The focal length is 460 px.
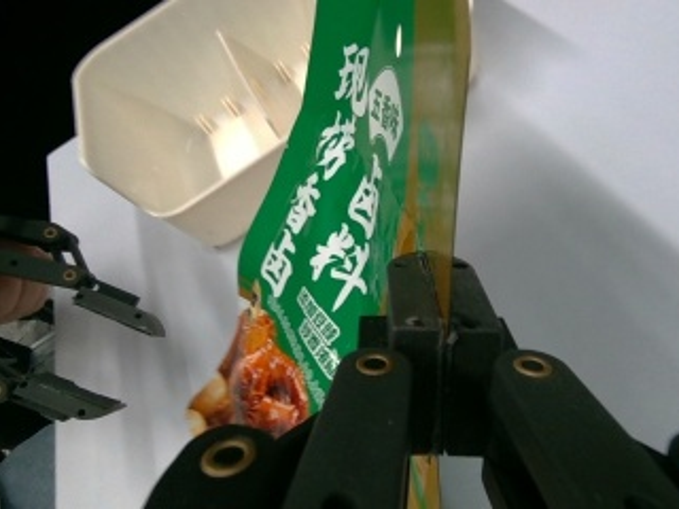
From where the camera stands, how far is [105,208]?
1.315 feet

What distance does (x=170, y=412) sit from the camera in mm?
264

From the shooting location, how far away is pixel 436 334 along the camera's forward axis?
7.4 centimetres

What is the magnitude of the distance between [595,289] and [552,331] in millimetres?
27

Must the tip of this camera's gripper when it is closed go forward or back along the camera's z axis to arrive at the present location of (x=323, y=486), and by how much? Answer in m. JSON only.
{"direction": "back", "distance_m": 0.062}

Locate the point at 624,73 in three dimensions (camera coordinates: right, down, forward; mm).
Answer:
(160, -102, 244)

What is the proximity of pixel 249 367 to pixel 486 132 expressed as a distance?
187 mm

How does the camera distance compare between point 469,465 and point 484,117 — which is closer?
point 469,465

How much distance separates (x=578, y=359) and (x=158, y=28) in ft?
1.08

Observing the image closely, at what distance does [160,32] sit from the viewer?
12.87 inches

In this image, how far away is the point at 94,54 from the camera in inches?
12.79

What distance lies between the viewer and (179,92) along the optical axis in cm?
35.7

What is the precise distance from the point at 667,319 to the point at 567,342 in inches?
1.57

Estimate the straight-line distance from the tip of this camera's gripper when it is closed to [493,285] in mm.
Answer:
120

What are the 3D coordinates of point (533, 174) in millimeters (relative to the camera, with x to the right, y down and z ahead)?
(104, -43, 238)

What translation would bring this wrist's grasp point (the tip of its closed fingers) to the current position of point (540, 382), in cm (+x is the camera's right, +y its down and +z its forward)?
(1.0, 1.2, -4.8)

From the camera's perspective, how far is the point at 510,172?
24.5cm

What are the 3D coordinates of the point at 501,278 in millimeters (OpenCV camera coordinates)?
(79, 12, 216)

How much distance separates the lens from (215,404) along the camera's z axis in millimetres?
249

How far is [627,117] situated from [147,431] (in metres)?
0.31

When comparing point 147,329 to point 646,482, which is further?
point 147,329

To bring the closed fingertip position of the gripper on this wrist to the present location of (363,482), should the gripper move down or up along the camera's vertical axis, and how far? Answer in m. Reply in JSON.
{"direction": "down", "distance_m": 0.018}

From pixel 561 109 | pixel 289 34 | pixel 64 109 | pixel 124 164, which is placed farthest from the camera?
pixel 64 109

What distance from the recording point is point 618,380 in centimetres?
17.3

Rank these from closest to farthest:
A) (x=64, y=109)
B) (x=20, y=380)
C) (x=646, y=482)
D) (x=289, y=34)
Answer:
(x=646, y=482) → (x=20, y=380) → (x=289, y=34) → (x=64, y=109)

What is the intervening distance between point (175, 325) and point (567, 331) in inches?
8.92

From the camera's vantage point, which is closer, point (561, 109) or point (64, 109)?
point (561, 109)
